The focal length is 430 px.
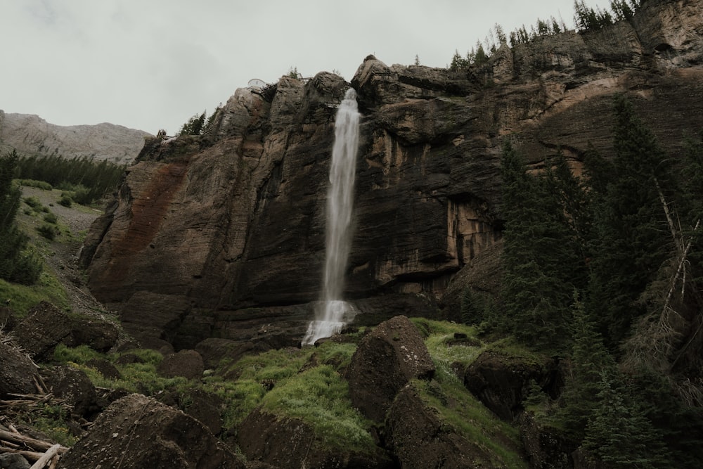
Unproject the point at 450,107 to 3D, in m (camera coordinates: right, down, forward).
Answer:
(9.89, -12.74, 43.00)

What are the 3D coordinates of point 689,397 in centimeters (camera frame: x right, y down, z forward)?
(923, 445, 1171)

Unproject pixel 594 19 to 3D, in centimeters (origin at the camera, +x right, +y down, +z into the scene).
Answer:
(2825, -2502, 4994)

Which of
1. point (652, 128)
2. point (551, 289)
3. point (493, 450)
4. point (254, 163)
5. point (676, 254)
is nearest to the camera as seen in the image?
point (493, 450)

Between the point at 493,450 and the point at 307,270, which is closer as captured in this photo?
the point at 493,450

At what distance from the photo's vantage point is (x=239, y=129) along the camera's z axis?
53375mm

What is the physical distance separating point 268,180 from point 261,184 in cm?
84

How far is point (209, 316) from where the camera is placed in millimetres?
39969

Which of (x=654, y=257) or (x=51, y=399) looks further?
(x=654, y=257)

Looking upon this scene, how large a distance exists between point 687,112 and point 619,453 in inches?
1393

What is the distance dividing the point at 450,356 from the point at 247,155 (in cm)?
3885

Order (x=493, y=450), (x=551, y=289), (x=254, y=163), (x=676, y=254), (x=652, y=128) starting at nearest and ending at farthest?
1. (x=493, y=450)
2. (x=676, y=254)
3. (x=551, y=289)
4. (x=652, y=128)
5. (x=254, y=163)

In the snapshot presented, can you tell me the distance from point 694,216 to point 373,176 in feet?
94.5

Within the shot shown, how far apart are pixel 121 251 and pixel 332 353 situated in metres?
34.1

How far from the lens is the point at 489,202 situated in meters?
35.9

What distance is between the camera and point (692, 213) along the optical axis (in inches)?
603

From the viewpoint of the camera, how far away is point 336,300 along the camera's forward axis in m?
37.6

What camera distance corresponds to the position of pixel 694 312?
13.8m

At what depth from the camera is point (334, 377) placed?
1677 cm

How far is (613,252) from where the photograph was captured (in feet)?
59.8

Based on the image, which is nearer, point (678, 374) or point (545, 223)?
point (678, 374)

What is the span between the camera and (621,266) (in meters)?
18.1

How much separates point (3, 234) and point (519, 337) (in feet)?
125
